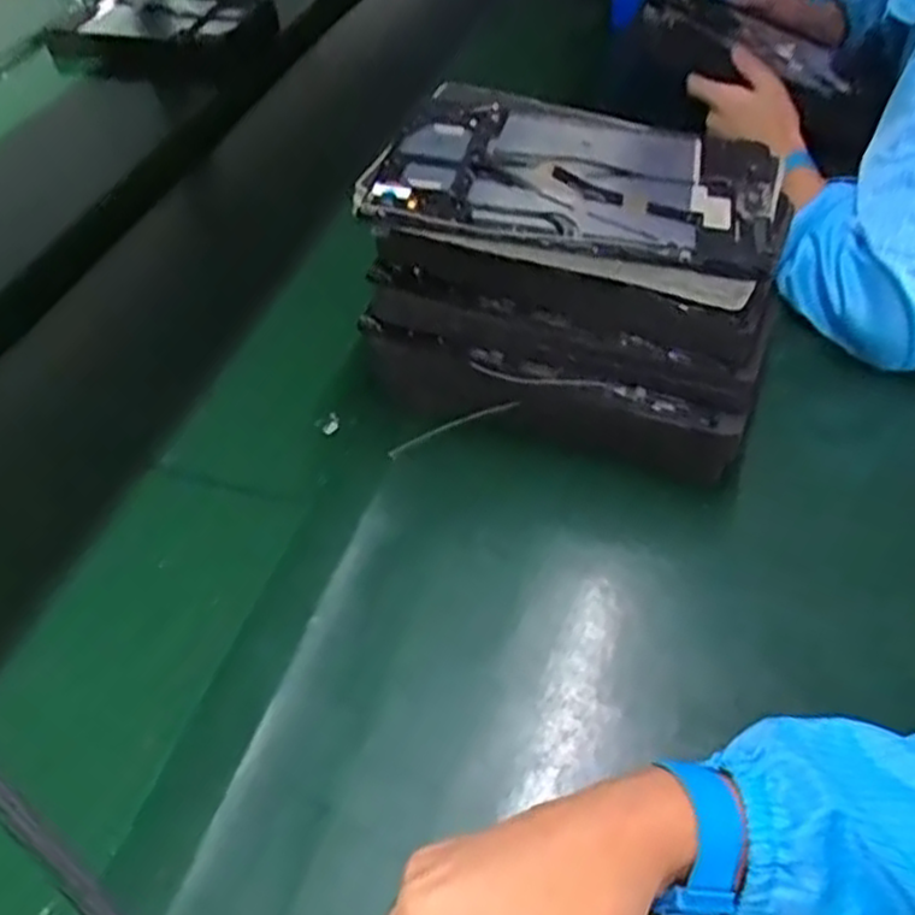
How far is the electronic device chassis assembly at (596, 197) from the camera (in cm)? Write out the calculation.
Opposite edges: (387, 144), (783, 241)
True size ≈ 25.8 cm
Apparent size = √((783 − 387)² + (241 − 144)²) = 408 px
Focal length ≈ 870 px
Distance = focal length × true size ÷ apparent size = 870 × 25.8 ÷ 408 = 55.0 cm
